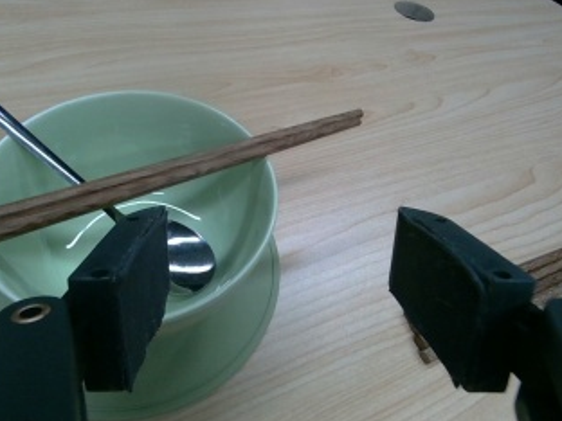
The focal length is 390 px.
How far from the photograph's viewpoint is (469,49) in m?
0.447

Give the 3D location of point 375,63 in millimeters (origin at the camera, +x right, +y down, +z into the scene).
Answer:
(90, -142, 389)

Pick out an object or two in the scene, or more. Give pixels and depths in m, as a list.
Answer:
- bowl wall [240,220]: 0.196 m
- metal spoon [188,258]: 0.188 m

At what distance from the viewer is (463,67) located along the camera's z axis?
1.370ft

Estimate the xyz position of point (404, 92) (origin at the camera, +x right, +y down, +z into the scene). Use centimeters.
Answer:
(11.1, -10.7, 36.8)

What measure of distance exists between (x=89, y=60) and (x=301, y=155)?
192 mm

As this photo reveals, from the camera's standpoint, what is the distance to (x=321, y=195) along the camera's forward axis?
26.8 centimetres

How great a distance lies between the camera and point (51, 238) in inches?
7.13

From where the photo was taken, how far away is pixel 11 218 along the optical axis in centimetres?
12.6

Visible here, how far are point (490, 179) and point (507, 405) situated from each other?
0.558 ft

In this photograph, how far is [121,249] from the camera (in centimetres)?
7.6

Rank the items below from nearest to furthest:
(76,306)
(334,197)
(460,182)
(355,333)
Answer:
(76,306) → (355,333) → (334,197) → (460,182)

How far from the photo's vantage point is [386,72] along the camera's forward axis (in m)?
0.382

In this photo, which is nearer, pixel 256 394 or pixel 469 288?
pixel 469 288

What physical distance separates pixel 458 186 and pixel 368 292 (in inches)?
4.99

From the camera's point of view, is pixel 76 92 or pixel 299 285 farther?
pixel 76 92

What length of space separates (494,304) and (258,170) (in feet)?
0.406

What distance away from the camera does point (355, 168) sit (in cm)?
29.2
